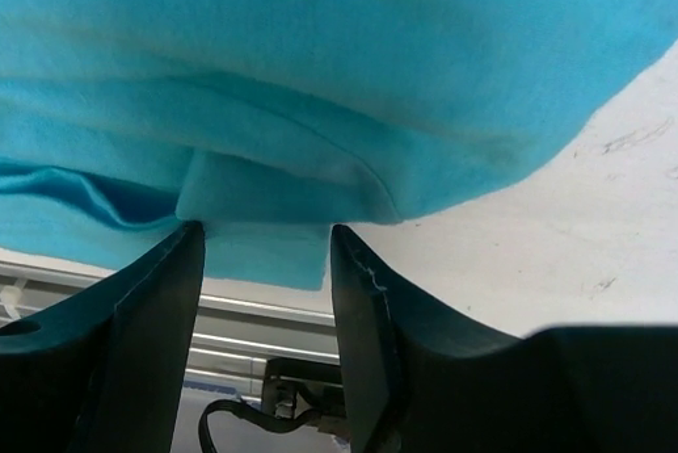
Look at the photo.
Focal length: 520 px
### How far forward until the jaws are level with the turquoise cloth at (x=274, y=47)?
About 0.006 m along the axis.

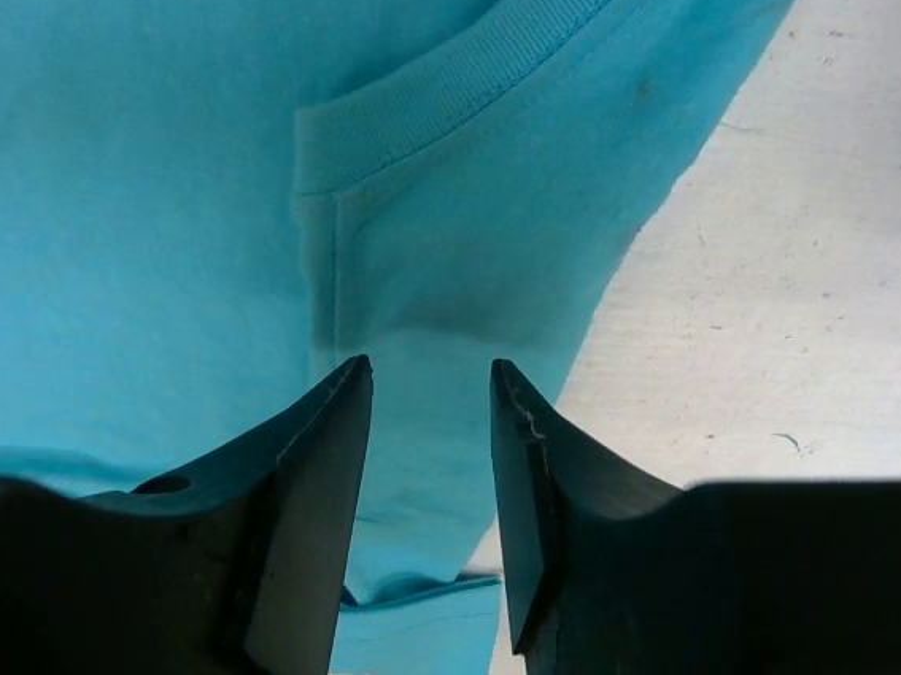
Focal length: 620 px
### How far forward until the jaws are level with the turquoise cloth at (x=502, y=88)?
About 0.030 m along the axis.

